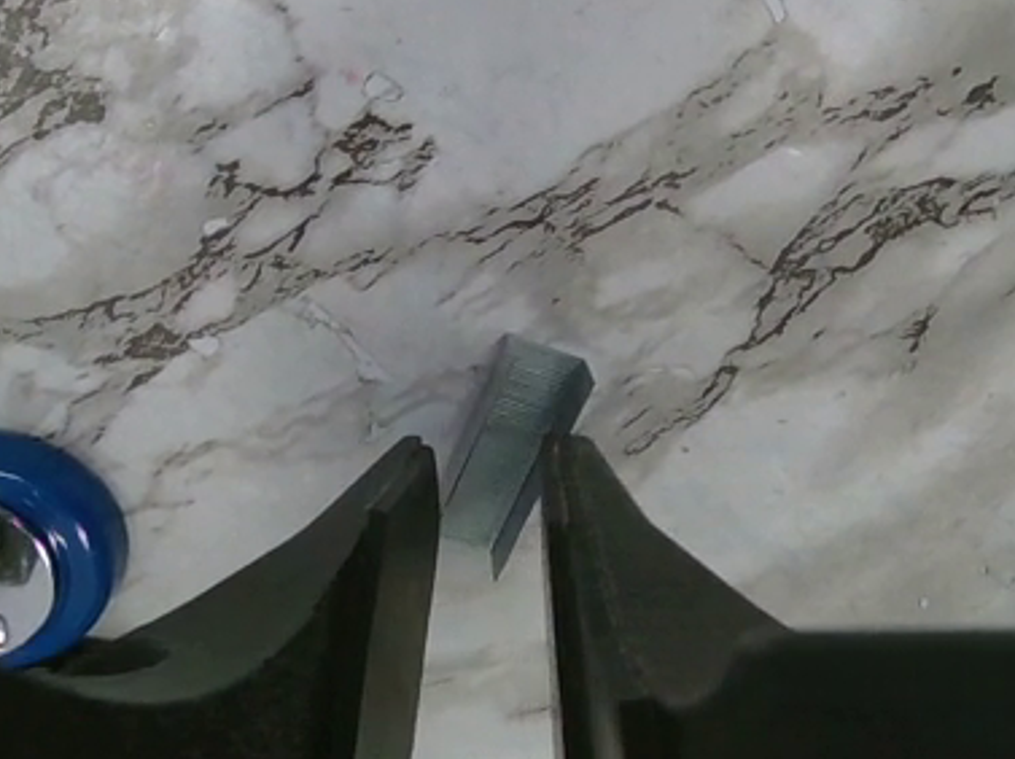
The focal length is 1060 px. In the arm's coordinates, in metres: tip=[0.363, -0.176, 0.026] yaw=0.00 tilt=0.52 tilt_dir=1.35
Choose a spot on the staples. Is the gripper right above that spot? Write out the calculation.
Staples: at (537, 394)
Going straight down, the gripper lands at: (484, 431)
Error right in the image ≈ 0.008 m
Error up in the image ≈ 0.006 m
Image right, in the arm's axes = (cos(yaw), sin(yaw)) = (cos(0.00), sin(0.00)) = (1.000, 0.000)
Image up, in the arm's axes = (-sin(yaw), cos(yaw)) = (0.000, 1.000)
Move = error right × image right + error up × image up = 0.008 × (1.000, 0.000) + 0.006 × (0.000, 1.000) = (0.008, 0.006) m
Target = tip + move = (0.363, -0.176) + (0.008, 0.006) = (0.371, -0.170) m
Length of the move = √(0.008² + 0.006²) = 0.010 m
Lined up (within 0.02 m)? 0.010 < 0.02, so yes
